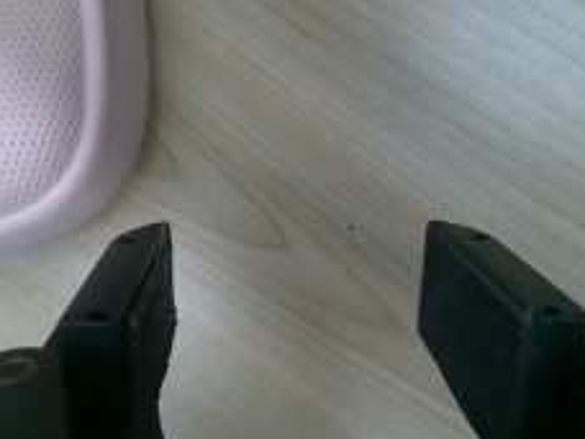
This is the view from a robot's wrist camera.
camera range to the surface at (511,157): 17 cm
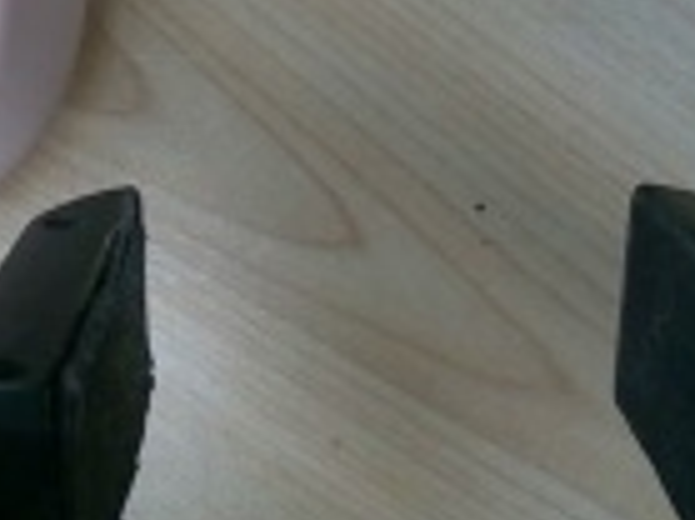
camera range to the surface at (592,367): 17 cm
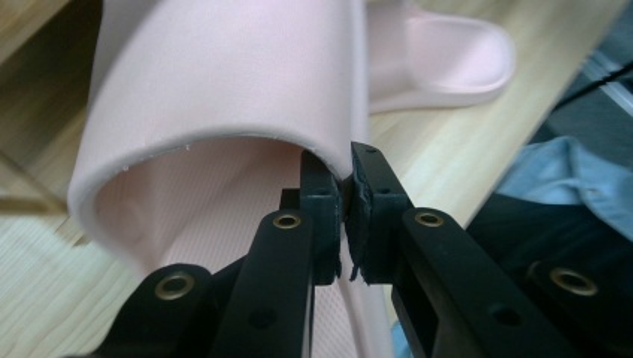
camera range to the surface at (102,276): 29 cm
